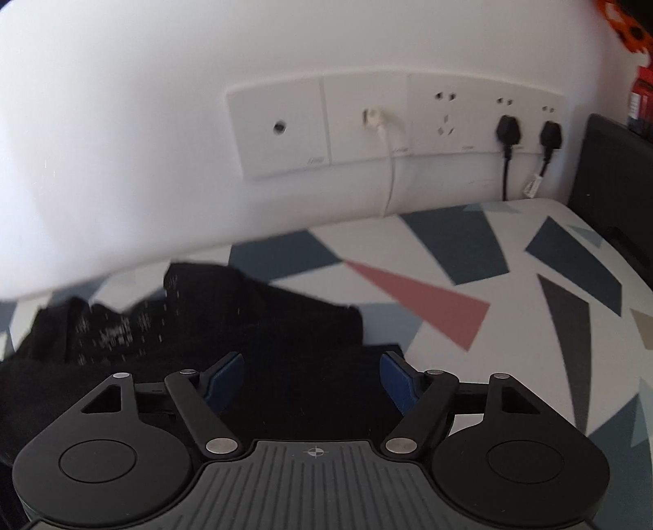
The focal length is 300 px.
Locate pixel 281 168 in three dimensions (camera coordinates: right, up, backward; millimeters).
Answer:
(-28, 109, -274)

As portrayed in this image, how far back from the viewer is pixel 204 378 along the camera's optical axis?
0.095 metres

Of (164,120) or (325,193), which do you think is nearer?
(164,120)

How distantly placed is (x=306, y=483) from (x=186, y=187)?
286 millimetres

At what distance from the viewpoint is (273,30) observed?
0.624 ft

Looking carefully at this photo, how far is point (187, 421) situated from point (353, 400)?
0.098 metres

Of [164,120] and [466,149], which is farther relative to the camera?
[466,149]

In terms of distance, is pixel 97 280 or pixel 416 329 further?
pixel 97 280

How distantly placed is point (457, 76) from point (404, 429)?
1.050ft

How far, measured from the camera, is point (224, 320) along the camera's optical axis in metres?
0.208

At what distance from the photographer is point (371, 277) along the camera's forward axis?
0.815ft

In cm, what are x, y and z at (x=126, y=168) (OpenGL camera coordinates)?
(-18.1, 11.3, -24.4)

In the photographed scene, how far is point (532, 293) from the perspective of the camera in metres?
0.209

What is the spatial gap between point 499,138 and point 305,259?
262mm

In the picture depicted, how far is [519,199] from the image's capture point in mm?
332

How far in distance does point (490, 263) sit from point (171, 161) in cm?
31.0

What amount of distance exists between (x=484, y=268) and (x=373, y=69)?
0.205 meters

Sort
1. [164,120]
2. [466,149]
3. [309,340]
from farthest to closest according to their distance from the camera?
[466,149]
[164,120]
[309,340]

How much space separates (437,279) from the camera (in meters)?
0.236

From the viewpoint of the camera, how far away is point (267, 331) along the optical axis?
0.193 metres

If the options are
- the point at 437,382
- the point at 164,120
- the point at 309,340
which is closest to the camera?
the point at 437,382

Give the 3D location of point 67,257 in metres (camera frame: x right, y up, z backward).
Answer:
(-0.299, 0.032, -0.285)

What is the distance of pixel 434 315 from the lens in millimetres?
209
